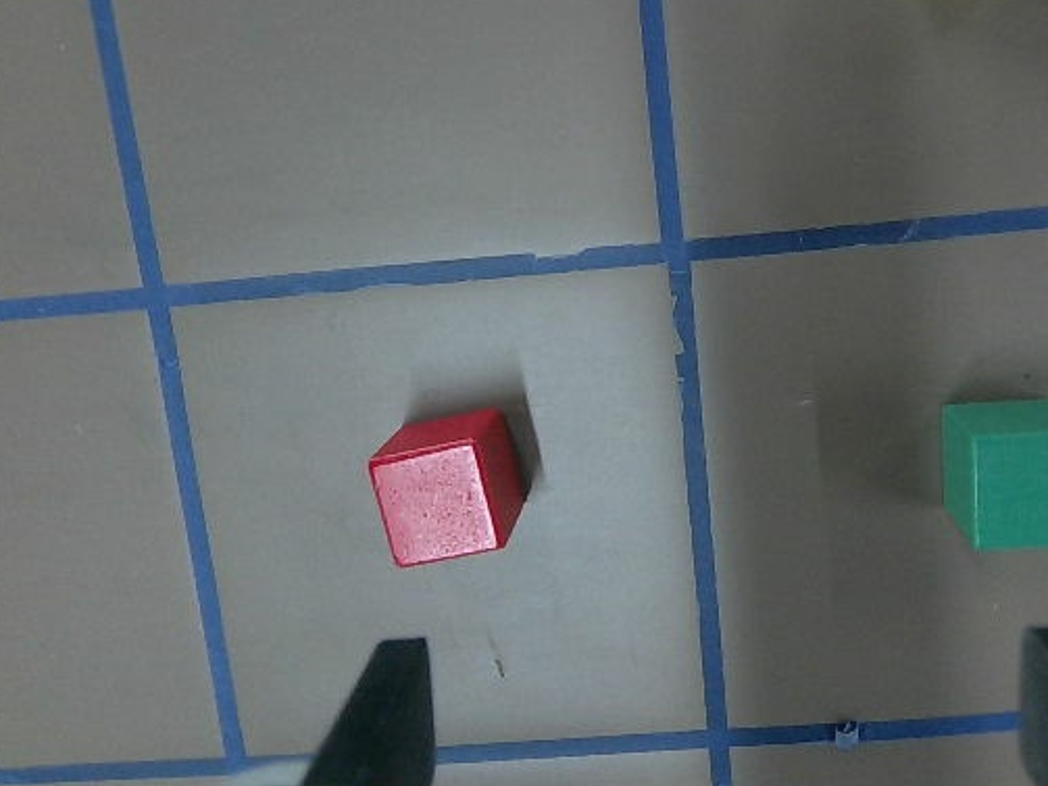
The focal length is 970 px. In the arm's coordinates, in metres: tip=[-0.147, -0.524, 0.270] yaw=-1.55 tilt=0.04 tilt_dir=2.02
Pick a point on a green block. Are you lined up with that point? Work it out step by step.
Green block: at (1019, 459)
Spot straight below the gripper: (697, 354)
Offset right in the picture ~ 0.128 m
Offset up in the picture ~ -0.036 m
Picture right, in the arm's axes = (cos(yaw), sin(yaw)) = (cos(-1.55), sin(-1.55)) = (0.021, -1.000)
Picture up, in the arm's axes = (-sin(yaw), cos(yaw)) = (1.000, 0.021)
Move = offset right * picture right + offset up * picture up = 0.128 * (0.021, -1.000) + (-0.036) * (1.000, 0.021) = (-0.033, -0.129) m
Goal = tip + move = (-0.147, -0.524) + (-0.033, -0.129) = (-0.180, -0.653) m
Distance to move = sqrt((-0.033)**2 + (-0.129)**2) = 0.133 m
Lined up (within 0.02 m)? 0.133 >= 0.02, so no
